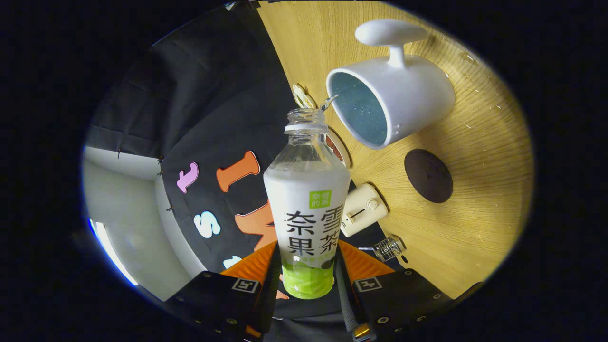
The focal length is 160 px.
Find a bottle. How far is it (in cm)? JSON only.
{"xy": [307, 176], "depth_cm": 8.2}
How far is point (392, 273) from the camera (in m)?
0.07
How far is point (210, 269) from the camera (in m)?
0.73
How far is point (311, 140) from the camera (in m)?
0.10
